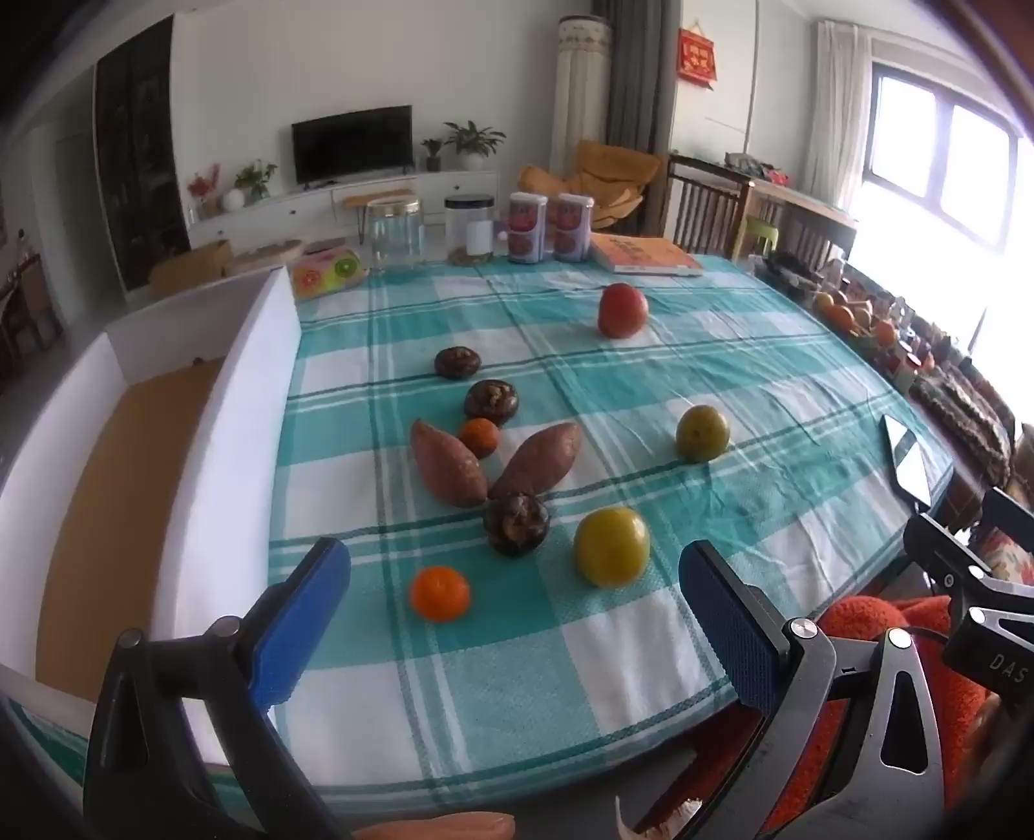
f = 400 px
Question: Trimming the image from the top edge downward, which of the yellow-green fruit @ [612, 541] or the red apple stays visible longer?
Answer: The yellow-green fruit

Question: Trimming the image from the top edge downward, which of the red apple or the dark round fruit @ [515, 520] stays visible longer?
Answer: The dark round fruit

